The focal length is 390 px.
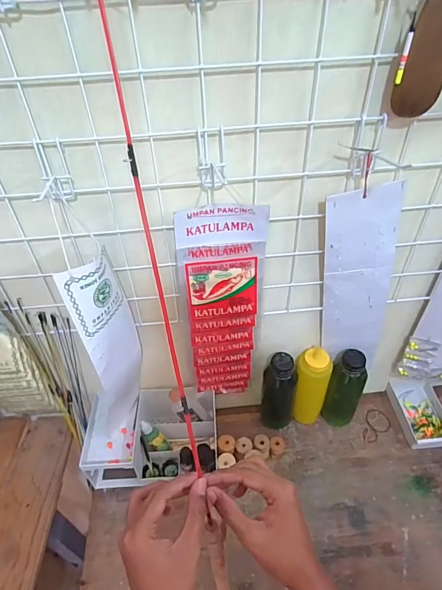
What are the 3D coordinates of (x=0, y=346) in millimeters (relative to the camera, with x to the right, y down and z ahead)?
(-324, 75, 566)

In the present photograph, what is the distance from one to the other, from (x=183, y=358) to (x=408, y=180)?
1.466ft

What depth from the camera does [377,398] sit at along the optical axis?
0.81m

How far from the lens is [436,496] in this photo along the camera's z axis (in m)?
0.68

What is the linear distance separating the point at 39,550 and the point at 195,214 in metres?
0.54

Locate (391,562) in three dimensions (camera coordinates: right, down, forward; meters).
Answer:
(0.268, 0.422, 0.608)

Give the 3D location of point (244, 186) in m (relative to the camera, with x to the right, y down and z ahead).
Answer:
(0.029, -0.133, 0.470)

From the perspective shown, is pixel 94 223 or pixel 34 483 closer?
pixel 94 223

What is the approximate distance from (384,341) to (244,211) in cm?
45.6

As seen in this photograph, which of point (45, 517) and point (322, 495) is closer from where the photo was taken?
point (45, 517)

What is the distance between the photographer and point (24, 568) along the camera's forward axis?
21.71 inches

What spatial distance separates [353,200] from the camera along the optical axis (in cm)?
47.4

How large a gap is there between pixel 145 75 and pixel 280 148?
16.5cm

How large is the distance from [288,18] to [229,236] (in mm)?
237

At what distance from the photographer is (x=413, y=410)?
797 mm

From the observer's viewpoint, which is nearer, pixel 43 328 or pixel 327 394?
pixel 43 328

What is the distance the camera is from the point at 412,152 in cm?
46.6

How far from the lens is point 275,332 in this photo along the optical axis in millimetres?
691

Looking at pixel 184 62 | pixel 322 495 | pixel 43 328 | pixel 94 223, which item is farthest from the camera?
pixel 322 495

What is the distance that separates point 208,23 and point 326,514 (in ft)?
2.38

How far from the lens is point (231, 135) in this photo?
0.43 meters

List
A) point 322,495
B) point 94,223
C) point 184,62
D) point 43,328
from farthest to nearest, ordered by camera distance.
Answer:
1. point 322,495
2. point 43,328
3. point 94,223
4. point 184,62

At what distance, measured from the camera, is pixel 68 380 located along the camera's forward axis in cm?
64.8
